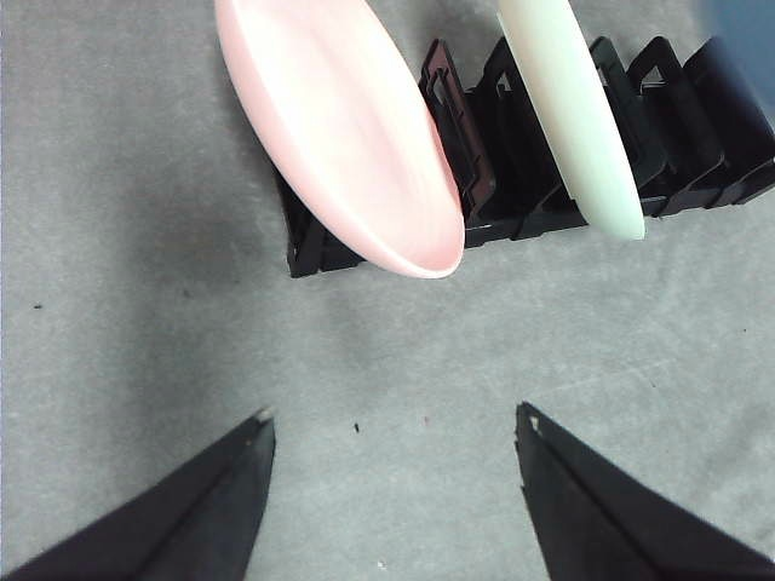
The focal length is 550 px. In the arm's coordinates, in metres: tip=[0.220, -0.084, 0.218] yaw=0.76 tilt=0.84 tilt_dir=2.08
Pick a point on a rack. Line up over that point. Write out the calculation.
Rack: at (529, 166)
Spot straight below the gripper: (301, 502)
Gap right in the image ≈ 0.126 m
Gap up in the image ≈ 0.200 m
Image right, in the arm's axes = (cos(yaw), sin(yaw)) = (cos(0.76), sin(0.76)) = (0.725, 0.689)
Image up, in the arm's axes = (-sin(yaw), cos(yaw)) = (-0.689, 0.725)
Move = gap right * image right + gap up * image up = 0.126 * (0.725, 0.689) + 0.200 * (-0.689, 0.725) = (-0.046, 0.232) m
Target = tip + move = (0.220, -0.084) + (-0.046, 0.232) = (0.174, 0.148) m
Distance to move = sqrt((-0.046)^2 + 0.232^2) = 0.237 m
Lined up to begin with (within 0.02 m)? 0.237 >= 0.02, so no
